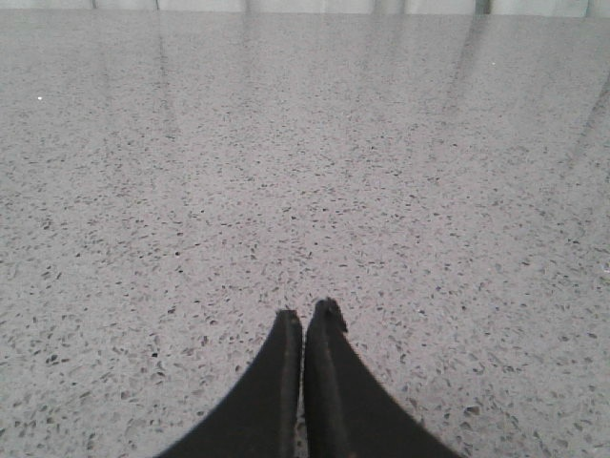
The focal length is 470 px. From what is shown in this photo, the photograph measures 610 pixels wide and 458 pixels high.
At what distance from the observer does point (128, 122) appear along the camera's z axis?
1.019 ft

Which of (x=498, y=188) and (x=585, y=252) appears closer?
(x=585, y=252)

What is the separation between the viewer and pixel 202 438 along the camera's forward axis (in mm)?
64

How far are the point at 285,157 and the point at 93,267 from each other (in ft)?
0.409

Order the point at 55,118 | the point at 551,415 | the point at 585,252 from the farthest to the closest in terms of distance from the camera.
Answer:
the point at 55,118 → the point at 585,252 → the point at 551,415

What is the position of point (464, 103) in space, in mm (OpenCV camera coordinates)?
(121, -81, 360)

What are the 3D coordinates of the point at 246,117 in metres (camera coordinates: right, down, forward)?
(-0.041, -0.063, 0.324)

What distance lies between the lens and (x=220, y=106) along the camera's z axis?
338 mm

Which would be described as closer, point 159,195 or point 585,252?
point 585,252

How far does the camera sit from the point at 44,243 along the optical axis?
8.14 inches

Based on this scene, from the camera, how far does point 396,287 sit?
19.1cm

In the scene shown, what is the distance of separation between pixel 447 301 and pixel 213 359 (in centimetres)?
9.2

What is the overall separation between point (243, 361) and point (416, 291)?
0.244ft

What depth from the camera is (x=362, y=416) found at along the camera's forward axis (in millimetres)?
71

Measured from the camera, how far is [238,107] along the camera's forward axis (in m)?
0.339

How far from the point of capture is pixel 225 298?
18.3 cm

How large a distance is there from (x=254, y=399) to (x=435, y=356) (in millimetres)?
106

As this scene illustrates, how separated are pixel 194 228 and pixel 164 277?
0.033 meters

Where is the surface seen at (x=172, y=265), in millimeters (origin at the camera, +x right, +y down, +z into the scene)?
(-56, 23, 197)

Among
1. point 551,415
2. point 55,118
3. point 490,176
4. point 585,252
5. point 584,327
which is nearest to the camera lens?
point 551,415

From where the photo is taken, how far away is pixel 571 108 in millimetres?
358

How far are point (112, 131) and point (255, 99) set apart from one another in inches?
4.13

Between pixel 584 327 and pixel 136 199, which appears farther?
pixel 136 199
